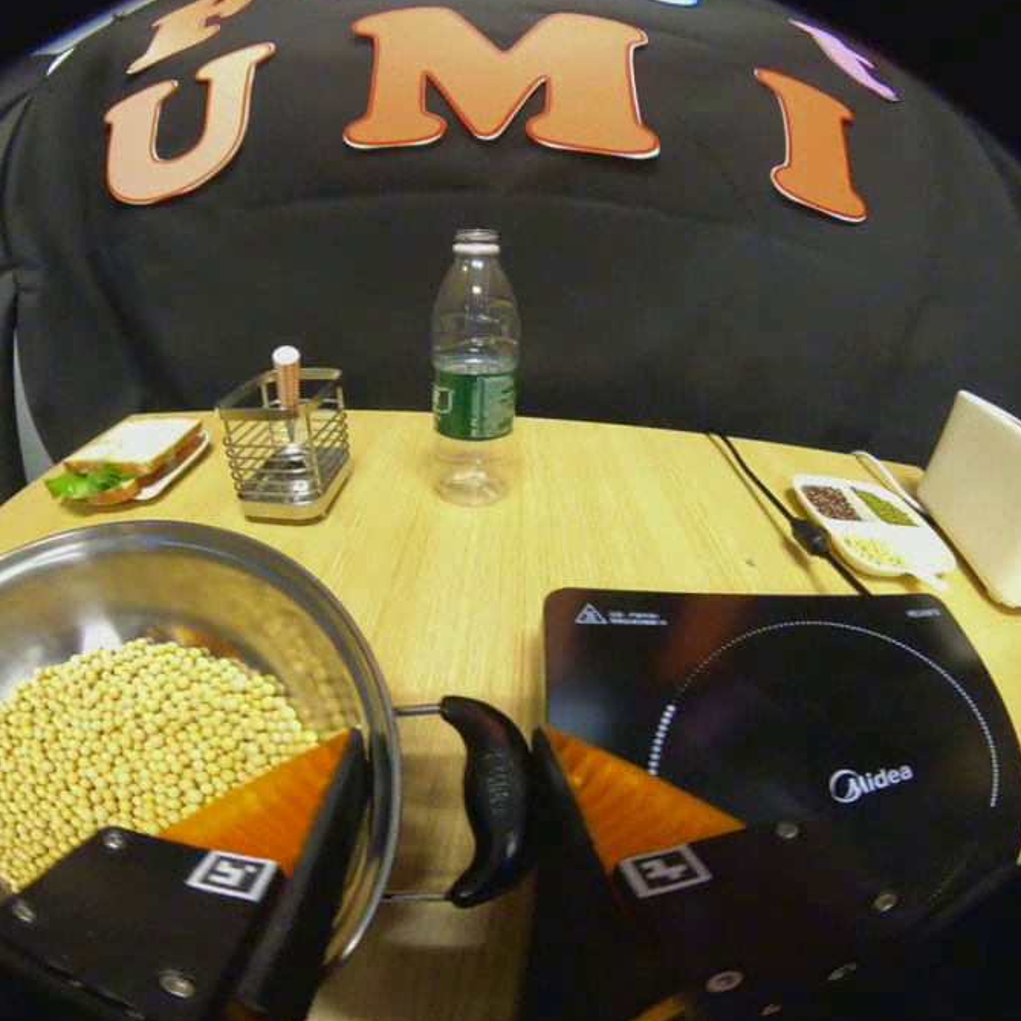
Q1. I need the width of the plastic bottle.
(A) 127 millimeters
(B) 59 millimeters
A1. (B) 59 millimeters

